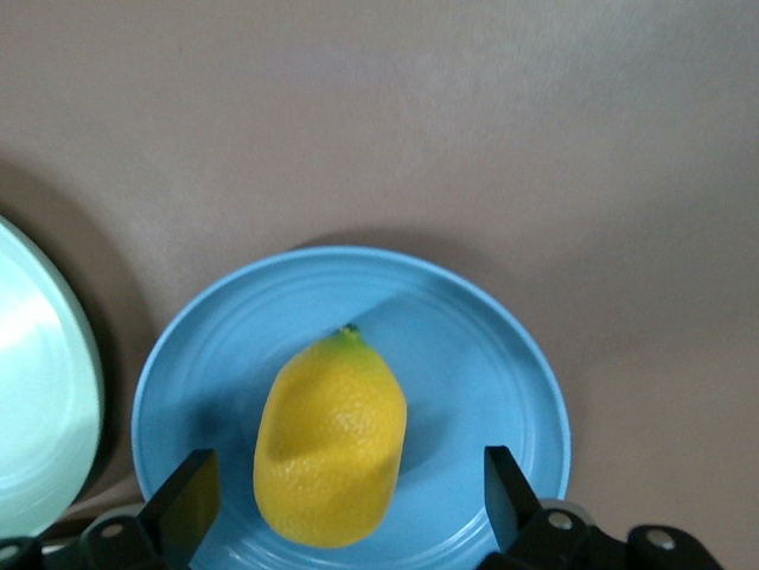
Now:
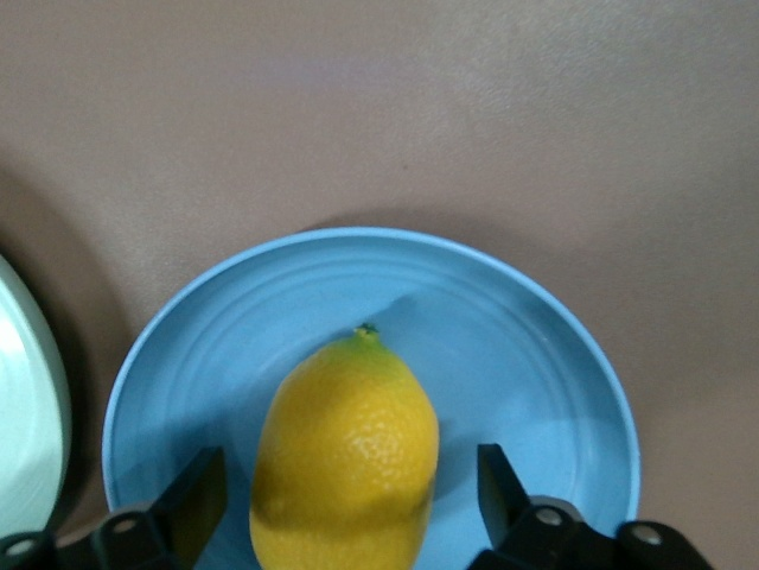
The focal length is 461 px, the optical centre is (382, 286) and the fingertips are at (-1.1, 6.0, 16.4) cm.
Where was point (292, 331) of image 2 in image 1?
[289, 328]
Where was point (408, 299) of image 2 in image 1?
[386, 304]
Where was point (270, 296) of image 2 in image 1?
[271, 299]
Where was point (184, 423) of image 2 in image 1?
[199, 400]
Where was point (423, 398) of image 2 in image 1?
[394, 384]
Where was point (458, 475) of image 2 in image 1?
[426, 449]
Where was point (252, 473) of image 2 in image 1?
[255, 442]
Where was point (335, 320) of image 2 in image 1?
[325, 319]
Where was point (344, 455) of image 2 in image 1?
[329, 426]
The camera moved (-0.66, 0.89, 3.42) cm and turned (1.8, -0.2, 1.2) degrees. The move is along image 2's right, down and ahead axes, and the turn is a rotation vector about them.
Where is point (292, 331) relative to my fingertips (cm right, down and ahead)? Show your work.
In image 1: (289, 328)
Lens distortion: small, but the point shifts too little to triangulate reliably
Depth by eye ≈ 16.8 cm
Right of the camera = (x - centre x) × depth / focal length = (292 - 382) × 16.8 / 461 = -3.3 cm
Down from the camera = (y - centre y) × depth / focal length = (331 - 286) × 16.8 / 461 = 1.6 cm
Offset = (right, down, depth) - fingertips = (-3.3, 1.6, 16.8) - (-1.1, 6.0, 16.4) = (-2.2, -4.4, 0.4) cm
Is that point where the fingertips would close? no
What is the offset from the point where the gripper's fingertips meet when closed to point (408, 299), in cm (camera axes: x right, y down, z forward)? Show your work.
In image 1: (386, 304)
Lens distortion: small
Corrected for the turn = (386, 304) rotated by (-1.8, 0.2, -1.2) degrees = (388, 318)
Parallax in x = 388 - 408 = -20 px
Pixels from centre = 388 - 382 = 6 px
Depth = (focal length × move right - pixels from centre × move ahead) / parallax = (461 × (-0.66) - 6 × 3.42) / (-20) = (-304.26 - 20.52) / (-20) = -324.78 / (-20) = 16.2 cm
Right of the camera = (x - centre x) × depth / focal length = (408 - 382) × 16.2 / 461 = 0.9 cm
Down from the camera = (y - centre y) × depth / focal length = (299 - 286) × 16.2 / 461 = 0.5 cm
Offset = (right, down, depth) - fingertips = (0.9, 0.5, 16.2) - (-1.1, 6.0, 16.4) = (2.0, -5.5, -0.2) cm
Is that point where the fingertips would close? no
